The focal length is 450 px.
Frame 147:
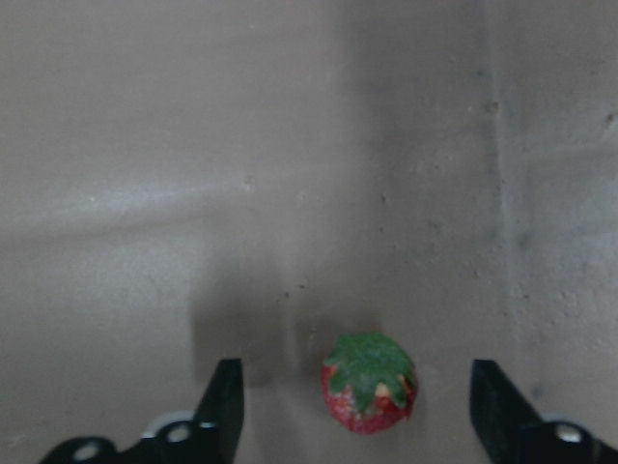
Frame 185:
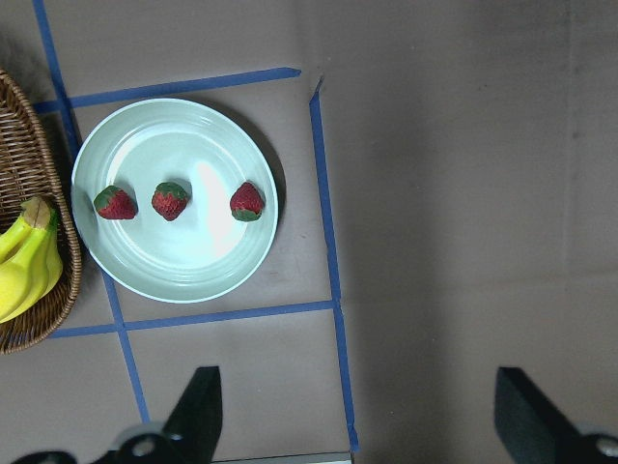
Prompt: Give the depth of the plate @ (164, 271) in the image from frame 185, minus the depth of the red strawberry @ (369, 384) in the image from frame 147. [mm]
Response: 331

